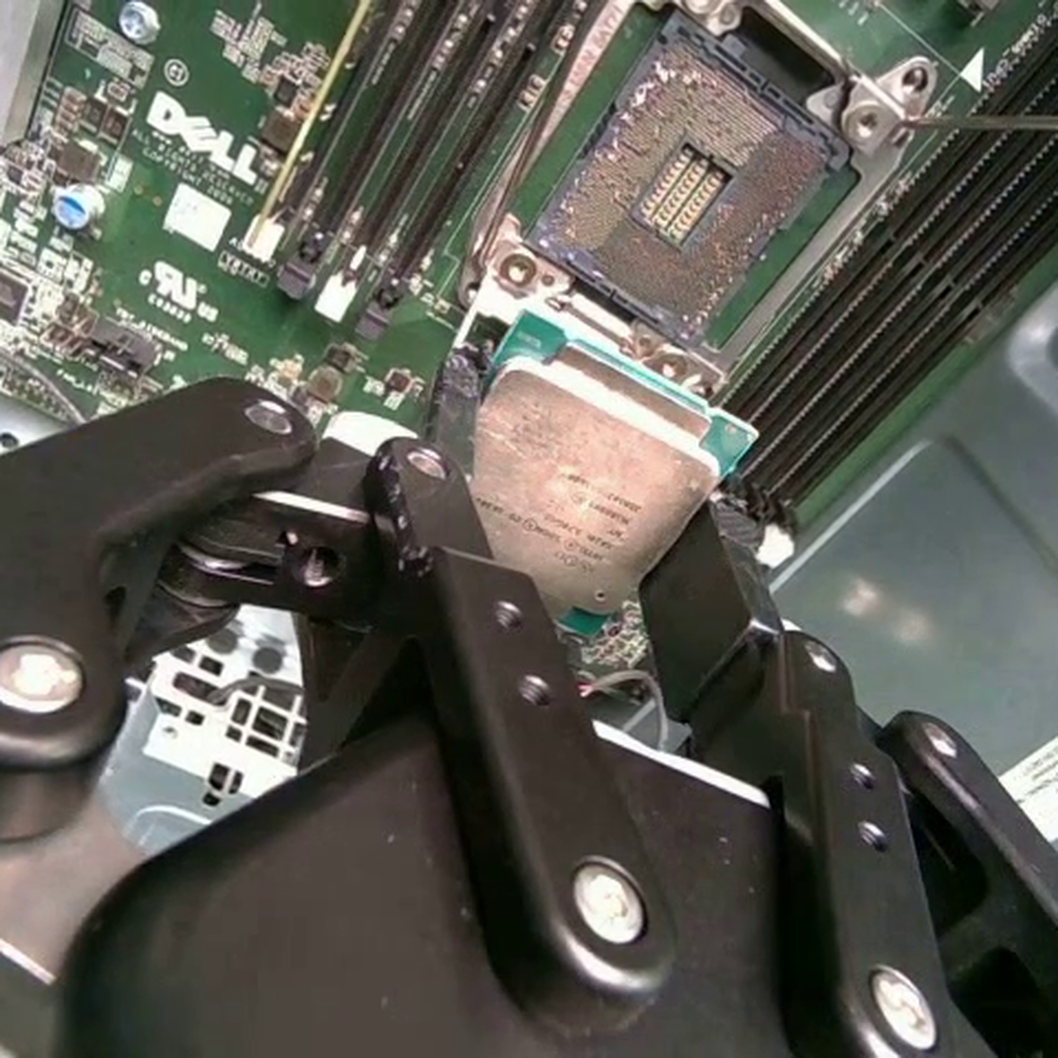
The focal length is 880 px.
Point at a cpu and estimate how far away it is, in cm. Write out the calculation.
Position in the image: (594, 472)
Edge pixels: (476, 409), (675, 537)
Size in the image = √((675 − 476)² + (537 − 409)²) = 237 px
True size ≈ 3.9 cm
Distance from the camera = focal length × true size ÷ size in the image = 880 × 3.9 ÷ 237 = 14.5 cm
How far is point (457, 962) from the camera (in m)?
0.061
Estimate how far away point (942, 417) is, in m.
0.230
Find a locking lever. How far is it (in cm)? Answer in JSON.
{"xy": [1052, 122], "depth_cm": 15.0}
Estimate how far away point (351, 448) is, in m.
0.122
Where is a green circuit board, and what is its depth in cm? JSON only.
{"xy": [217, 199], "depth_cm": 20.7}
